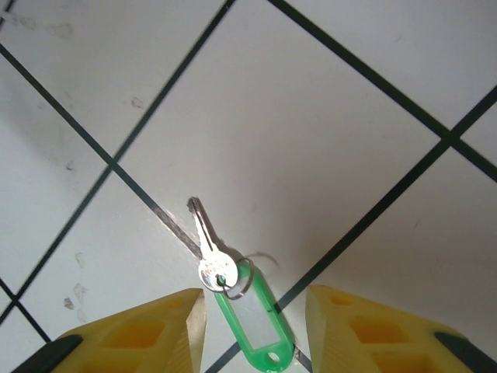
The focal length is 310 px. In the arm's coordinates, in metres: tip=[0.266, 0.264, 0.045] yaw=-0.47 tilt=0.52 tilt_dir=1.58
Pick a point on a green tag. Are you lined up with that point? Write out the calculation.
Green tag: pixel (261, 332)
Where the gripper would land: (276, 272)
Offset right in the picture ≈ -0.007 m
Offset up in the picture ≈ -0.026 m
Picture right, in the arm's axes = (cos(yaw), sin(yaw)) = (cos(-0.47), sin(-0.47)) = (0.892, -0.453)
Picture up, in the arm's axes = (-sin(yaw), cos(yaw)) = (0.453, 0.892)
Move = offset right × picture right + offset up × picture up = -0.007 × (0.892, -0.453) + (-0.026) × (0.453, 0.892) = (-0.018, -0.020) m
Target = tip + move = (0.266, 0.264) + (-0.018, -0.020) = (0.248, 0.244) m
Length of the move = √((-0.018)² + (-0.020)²) = 0.027 m
Lined up (within 0.02 m)? 0.027 ≥ 0.02, so no
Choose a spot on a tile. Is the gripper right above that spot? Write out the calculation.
Tile: pixel (49, 167)
Where the gripper would land: (276, 272)
Offset right in the picture ≈ -0.116 m
Offset up in the picture ≈ 0.048 m
Picture right, in the arm's axes = (cos(yaw), sin(yaw)) = (cos(-0.47), sin(-0.47)) = (0.892, -0.453)
Picture up, in the arm's axes = (-sin(yaw), cos(yaw)) = (0.453, 0.892)
Move = offset right × picture right + offset up × picture up = -0.116 × (0.892, -0.453) + 0.048 × (0.453, 0.892) = (-0.082, 0.095) m
Target = tip + move = (0.266, 0.264) + (-0.082, 0.095) = (0.184, 0.359) m
Length of the move = √((-0.082)² + 0.095²) = 0.125 m
Lined up (within 0.02 m)? 0.125 ≥ 0.02, so no
